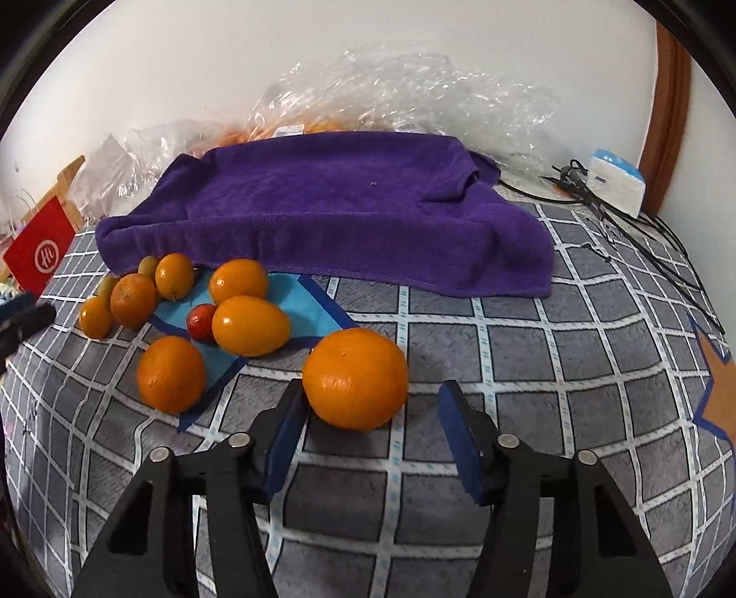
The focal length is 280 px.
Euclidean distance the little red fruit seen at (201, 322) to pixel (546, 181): 38.7 centimetres
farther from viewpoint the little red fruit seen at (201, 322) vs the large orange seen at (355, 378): The little red fruit
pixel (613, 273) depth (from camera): 15.5 centimetres
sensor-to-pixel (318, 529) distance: 8.3 centimetres
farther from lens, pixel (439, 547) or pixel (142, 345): Pixel (142, 345)
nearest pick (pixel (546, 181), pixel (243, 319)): Pixel (243, 319)
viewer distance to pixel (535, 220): 15.4 centimetres
